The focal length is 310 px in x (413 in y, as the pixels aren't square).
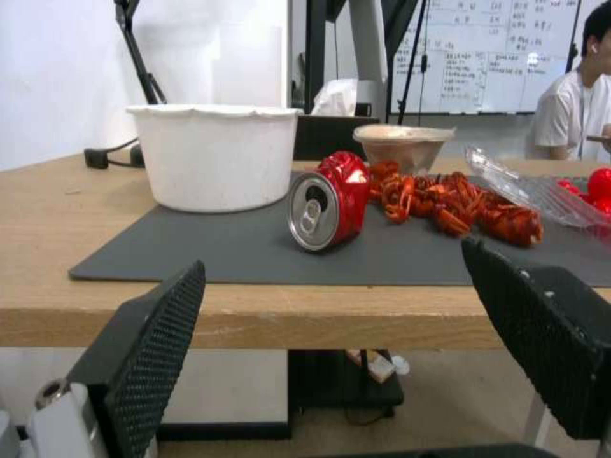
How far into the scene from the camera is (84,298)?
0.21 metres

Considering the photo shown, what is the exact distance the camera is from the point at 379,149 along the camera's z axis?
0.46 m

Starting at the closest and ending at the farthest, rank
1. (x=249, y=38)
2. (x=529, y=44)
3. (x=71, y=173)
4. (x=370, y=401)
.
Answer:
(x=71, y=173), (x=249, y=38), (x=370, y=401), (x=529, y=44)

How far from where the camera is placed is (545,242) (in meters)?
0.31

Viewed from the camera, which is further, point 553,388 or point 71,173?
point 71,173

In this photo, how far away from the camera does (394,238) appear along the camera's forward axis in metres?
0.32

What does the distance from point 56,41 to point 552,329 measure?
3.279 ft

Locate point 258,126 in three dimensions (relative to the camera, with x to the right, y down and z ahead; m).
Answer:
(-0.053, -0.090, 0.349)

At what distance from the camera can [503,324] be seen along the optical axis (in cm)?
9.6

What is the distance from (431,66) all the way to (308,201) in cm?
256.0

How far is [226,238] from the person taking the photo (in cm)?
30.7

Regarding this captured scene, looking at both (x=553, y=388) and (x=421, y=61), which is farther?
(x=421, y=61)

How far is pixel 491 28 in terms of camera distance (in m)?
2.36

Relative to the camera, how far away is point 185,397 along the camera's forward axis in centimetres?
105.0

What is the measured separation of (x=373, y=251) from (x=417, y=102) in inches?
98.57

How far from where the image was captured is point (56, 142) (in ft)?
2.58

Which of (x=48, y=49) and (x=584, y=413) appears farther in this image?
(x=48, y=49)

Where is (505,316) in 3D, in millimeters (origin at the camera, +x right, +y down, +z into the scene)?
(62, 19, 95)

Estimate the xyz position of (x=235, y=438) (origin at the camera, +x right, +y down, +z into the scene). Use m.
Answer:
(-0.242, 0.536, 1.071)

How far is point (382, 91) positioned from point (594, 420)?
274.4 cm

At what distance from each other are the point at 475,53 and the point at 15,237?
285.1 centimetres

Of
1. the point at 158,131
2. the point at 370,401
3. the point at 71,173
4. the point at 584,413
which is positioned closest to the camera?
the point at 584,413

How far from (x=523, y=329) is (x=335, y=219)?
0.612ft
